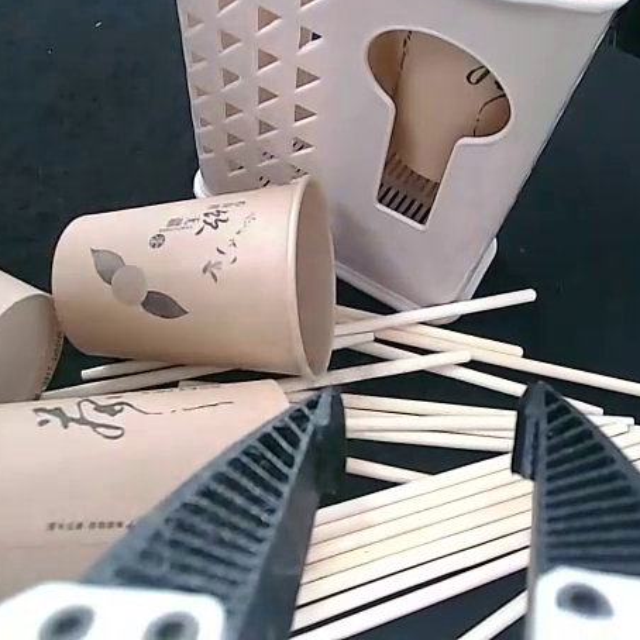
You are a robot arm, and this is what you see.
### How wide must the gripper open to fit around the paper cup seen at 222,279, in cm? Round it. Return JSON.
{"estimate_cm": 5}

